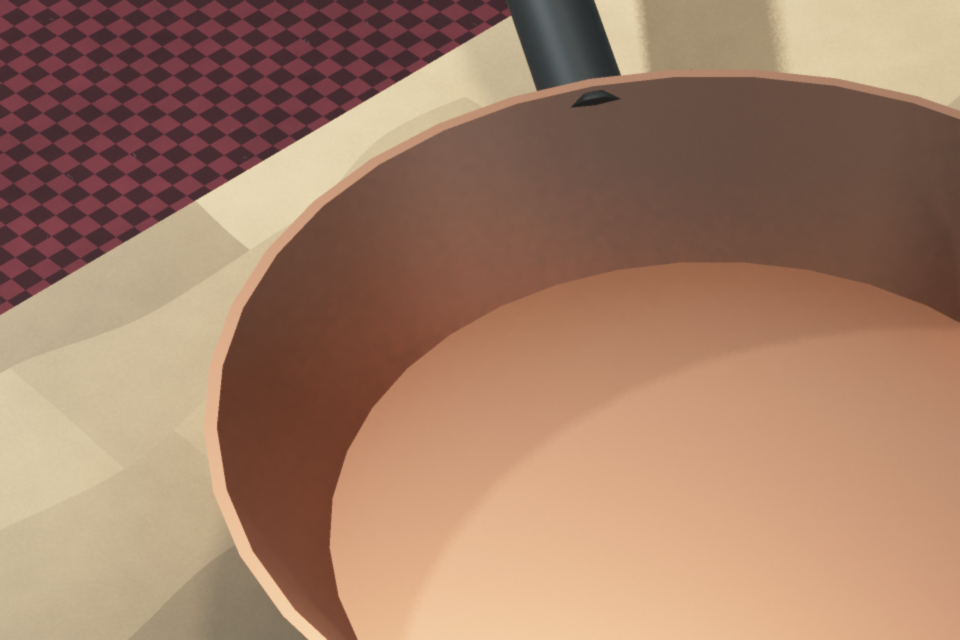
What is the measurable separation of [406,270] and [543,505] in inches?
2.93

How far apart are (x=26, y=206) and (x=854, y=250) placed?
3.741 feet

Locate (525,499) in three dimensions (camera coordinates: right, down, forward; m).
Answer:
(0.011, 0.043, 0.907)

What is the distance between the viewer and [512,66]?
1.036 m

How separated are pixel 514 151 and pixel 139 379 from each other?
0.109 metres

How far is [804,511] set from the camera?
2.962 ft

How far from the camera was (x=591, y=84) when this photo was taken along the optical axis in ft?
3.141

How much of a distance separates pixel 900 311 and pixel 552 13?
0.383 ft

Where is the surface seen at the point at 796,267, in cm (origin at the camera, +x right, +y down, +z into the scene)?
(8.0, -1.3, 96.7)

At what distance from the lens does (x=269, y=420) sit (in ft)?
2.932

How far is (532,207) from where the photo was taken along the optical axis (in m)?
0.958

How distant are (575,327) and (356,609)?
109 millimetres

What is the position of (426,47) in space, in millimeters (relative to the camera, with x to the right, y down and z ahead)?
(-30, -153, 2146)

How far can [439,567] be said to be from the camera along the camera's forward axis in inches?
35.07

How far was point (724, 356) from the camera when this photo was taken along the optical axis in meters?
0.943

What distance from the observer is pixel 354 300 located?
0.930 metres

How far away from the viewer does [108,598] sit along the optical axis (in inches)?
35.07

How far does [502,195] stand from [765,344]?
0.075 meters
